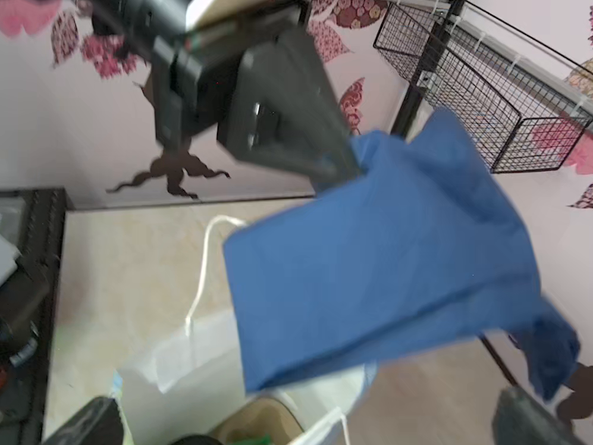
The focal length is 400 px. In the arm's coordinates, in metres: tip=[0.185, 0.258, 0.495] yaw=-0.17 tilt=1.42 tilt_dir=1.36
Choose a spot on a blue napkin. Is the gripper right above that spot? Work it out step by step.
Blue napkin: pixel (383, 272)
Going straight down, the gripper lands: below the image
Gap right in the image ≈ 0.031 m
Gap up in the image ≈ 0.051 m
Image right, in the arm's axes = (cos(yaw), sin(yaw)) = (cos(-0.17), sin(-0.17)) = (0.986, -0.169)
Image up, in the arm's axes = (-sin(yaw), cos(yaw)) = (0.169, 0.986)
Move = gap right · image right + gap up · image up = 0.031 · (0.986, -0.169) + 0.051 · (0.169, 0.986) = (0.039, 0.045) m
New position = tip + move = (0.185, 0.258) + (0.039, 0.045) = (0.224, 0.303) m
Distance to move = √(0.039² + 0.045²) = 0.060 m
Lined up (within 0.02 m)? 0.060 ≥ 0.02, so no
